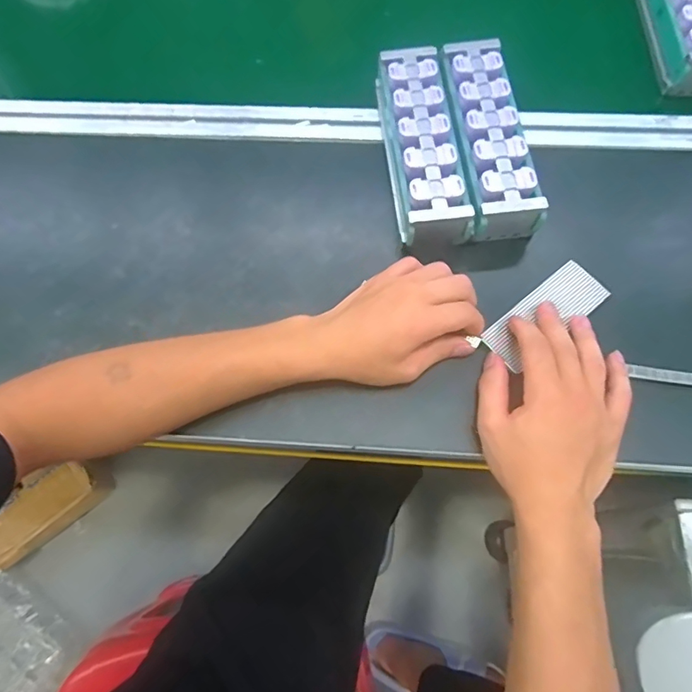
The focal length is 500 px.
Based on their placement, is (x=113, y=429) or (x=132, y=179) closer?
(x=113, y=429)

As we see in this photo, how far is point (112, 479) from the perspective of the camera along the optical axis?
1087 millimetres

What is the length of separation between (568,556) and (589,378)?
122mm

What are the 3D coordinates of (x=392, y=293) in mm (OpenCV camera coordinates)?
(34, -39, 366)

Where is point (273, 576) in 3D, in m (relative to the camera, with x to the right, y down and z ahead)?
(-0.074, 0.235, 0.518)

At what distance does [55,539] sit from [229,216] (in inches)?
36.43

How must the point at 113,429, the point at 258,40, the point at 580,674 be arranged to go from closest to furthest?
the point at 580,674, the point at 113,429, the point at 258,40

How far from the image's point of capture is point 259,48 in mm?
883

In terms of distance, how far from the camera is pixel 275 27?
0.84m

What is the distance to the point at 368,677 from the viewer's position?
0.90m

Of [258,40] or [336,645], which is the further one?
[258,40]

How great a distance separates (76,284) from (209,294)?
11.9 centimetres

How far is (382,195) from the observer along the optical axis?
0.45 meters

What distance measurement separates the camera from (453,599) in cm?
94.6

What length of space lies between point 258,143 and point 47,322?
0.26 m

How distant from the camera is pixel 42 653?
87.4 centimetres

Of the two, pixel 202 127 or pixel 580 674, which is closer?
pixel 580 674

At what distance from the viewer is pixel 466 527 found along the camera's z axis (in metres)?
0.98

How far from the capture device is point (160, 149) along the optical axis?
0.48 metres

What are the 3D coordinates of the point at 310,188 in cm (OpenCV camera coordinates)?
(-3.4, -14.8, 46.3)

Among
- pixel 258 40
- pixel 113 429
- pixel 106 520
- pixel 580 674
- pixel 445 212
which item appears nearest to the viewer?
pixel 580 674

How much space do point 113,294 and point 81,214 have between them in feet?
0.31
